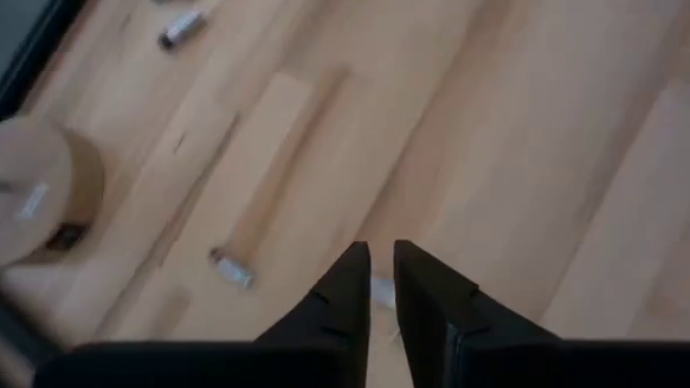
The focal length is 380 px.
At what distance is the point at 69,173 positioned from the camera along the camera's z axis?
32.8cm

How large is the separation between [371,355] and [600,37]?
0.286 m

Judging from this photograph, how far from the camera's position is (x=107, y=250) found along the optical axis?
342mm

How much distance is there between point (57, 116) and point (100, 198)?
11.1 cm

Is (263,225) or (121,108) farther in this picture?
(121,108)

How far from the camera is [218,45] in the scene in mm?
355

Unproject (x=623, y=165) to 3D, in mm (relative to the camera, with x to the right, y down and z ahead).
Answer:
(190, -20, 261)

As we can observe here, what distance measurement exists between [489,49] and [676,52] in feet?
0.405

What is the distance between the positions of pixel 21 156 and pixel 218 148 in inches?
7.21

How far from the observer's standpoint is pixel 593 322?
0.813ft

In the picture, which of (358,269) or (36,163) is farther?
(36,163)

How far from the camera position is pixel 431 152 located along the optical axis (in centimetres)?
29.2

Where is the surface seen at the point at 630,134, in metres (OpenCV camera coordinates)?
(0.197, -0.041, 0.263)

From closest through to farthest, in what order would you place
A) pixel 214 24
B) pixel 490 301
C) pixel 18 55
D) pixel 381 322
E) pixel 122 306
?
1. pixel 490 301
2. pixel 381 322
3. pixel 122 306
4. pixel 214 24
5. pixel 18 55

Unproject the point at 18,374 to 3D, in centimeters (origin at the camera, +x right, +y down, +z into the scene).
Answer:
(-28.1, 15.6, 32.5)

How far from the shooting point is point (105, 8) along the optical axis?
39.7cm

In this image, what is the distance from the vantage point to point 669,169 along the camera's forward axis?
0.254 meters

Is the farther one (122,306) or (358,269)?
(122,306)

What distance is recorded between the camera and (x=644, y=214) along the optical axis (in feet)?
0.827

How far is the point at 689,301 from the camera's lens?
238 millimetres

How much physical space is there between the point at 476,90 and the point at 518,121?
0.129ft

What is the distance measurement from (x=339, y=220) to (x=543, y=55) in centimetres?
19.9

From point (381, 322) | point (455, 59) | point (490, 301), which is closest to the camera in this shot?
point (490, 301)
